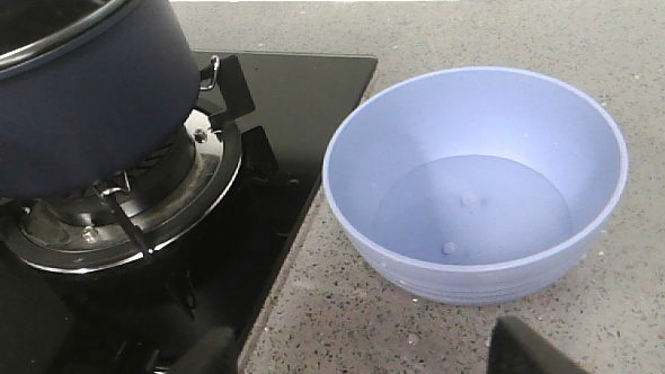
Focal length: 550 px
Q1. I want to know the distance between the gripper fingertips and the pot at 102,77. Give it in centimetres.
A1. 23.3

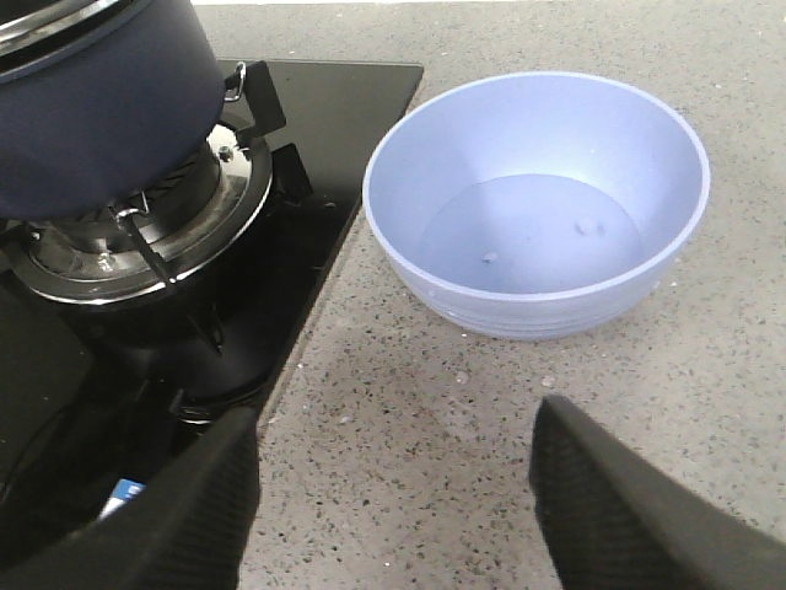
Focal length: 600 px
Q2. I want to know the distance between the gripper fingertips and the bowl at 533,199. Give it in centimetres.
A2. 24.4

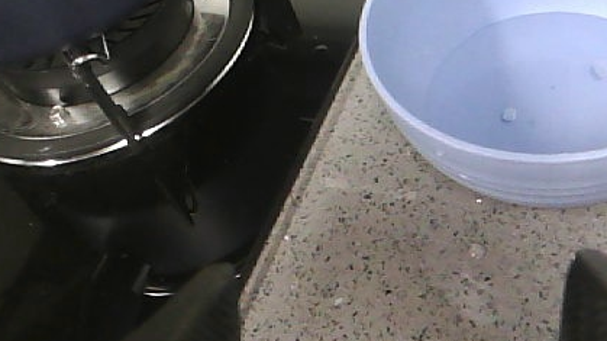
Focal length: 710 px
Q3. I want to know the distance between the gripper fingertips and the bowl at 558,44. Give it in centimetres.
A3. 24.3

